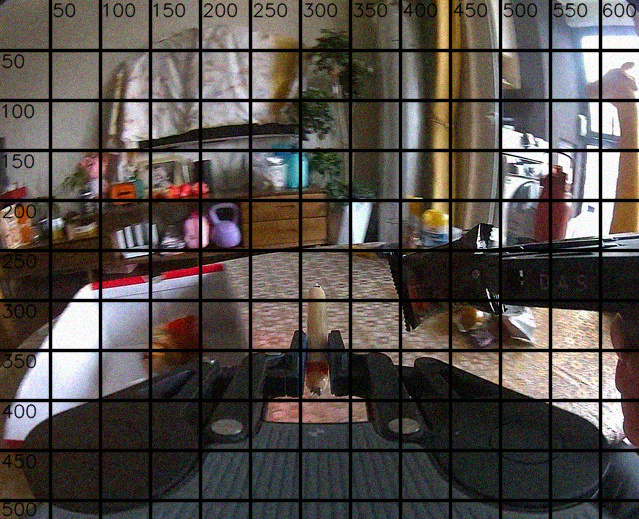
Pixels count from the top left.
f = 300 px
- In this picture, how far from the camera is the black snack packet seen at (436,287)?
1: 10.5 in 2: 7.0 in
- 2
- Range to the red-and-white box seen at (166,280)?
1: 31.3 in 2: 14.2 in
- 2
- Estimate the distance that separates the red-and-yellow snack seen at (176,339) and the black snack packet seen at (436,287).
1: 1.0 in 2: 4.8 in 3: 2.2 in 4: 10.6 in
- 4
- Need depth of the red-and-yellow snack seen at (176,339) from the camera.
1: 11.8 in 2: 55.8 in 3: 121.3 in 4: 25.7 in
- 1
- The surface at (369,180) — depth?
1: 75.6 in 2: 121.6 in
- 1
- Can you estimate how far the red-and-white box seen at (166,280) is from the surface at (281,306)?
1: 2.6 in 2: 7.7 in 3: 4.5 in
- 2
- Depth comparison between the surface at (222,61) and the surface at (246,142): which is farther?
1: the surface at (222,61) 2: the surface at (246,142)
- 2
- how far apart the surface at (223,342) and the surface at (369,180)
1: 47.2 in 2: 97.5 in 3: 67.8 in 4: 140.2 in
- 3
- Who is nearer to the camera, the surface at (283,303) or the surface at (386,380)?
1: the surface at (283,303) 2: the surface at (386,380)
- 2
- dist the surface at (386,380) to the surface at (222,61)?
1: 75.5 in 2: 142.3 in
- 1
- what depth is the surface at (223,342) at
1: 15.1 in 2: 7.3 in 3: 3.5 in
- 1
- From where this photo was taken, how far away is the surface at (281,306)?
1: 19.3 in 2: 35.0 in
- 1
